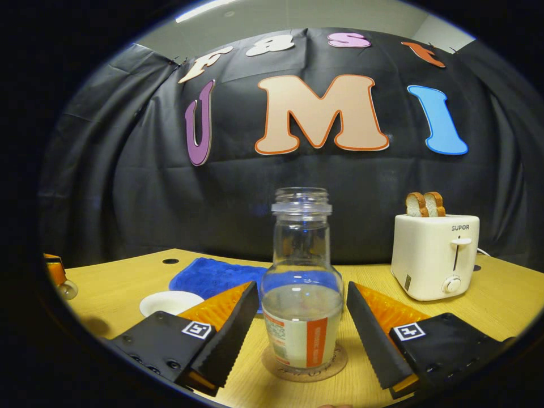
What's the distance from my viewpoint to the spot at pixel (306, 102) in meters? Answer in a sentence.
=> The photo places the spot at pixel (306, 102) at a depth of 0.490 metres.
Compute the depth difference, the spot at pixel (256, 334) minus the spot at pixel (238, 319). I need it in meters. Answer in a sentence.
=> The front-to-back separation from the spot at pixel (238, 319) back to the spot at pixel (256, 334) is 0.093 metres.
the depth at the spot at pixel (316, 310) in meters? Answer in a sentence.
=> The camera sees the spot at pixel (316, 310) at a depth of 0.100 metres.
